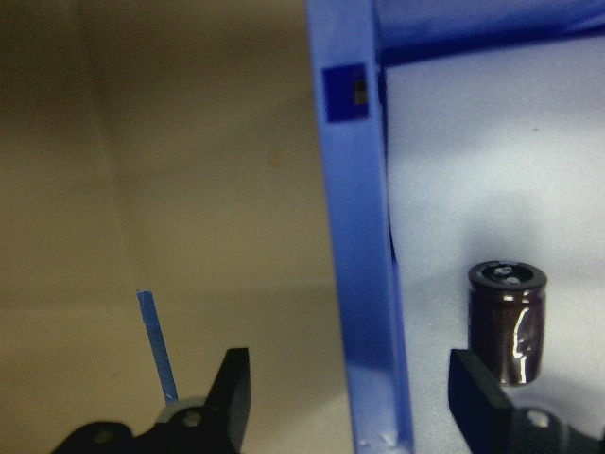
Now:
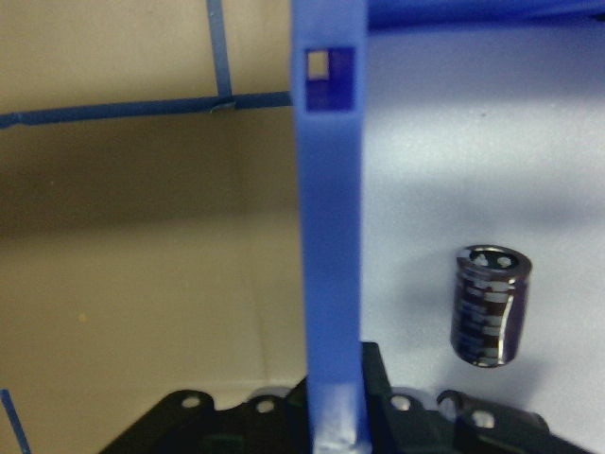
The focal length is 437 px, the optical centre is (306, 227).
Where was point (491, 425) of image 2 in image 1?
on the gripper
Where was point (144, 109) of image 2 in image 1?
out of view
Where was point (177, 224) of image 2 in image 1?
out of view
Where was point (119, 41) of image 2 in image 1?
out of view
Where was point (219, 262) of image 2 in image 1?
out of view
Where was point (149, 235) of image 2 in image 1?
out of view
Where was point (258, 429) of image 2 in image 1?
on the gripper
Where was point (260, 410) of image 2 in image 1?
on the gripper
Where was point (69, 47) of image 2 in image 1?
out of view
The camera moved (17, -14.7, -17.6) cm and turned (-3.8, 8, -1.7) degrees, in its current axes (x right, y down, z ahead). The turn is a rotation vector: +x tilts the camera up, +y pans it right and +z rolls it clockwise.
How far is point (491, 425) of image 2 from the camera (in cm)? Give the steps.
Match in image 1: it moves with the camera, so can't triangulate
Estimated depth ≈ 10.2 cm
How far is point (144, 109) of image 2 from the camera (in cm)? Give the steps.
Match in image 1: out of view, so can't triangulate
Estimated depth ≈ 32.4 cm
